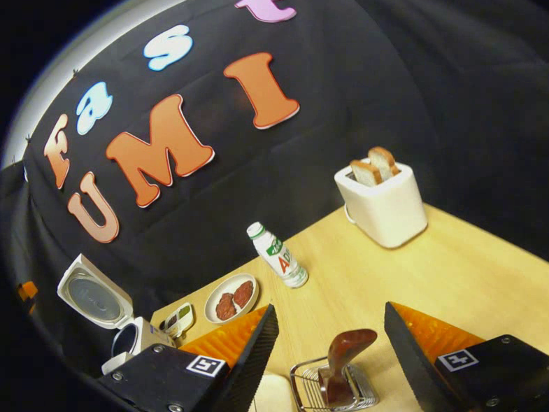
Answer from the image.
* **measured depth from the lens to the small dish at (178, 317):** 64.8 centimeters
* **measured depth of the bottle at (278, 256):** 46.7 centimeters
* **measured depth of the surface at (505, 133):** 34.5 centimeters
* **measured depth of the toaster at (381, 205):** 36.5 centimeters
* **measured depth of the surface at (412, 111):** 63.7 centimeters
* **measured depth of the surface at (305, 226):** 80.3 centimeters
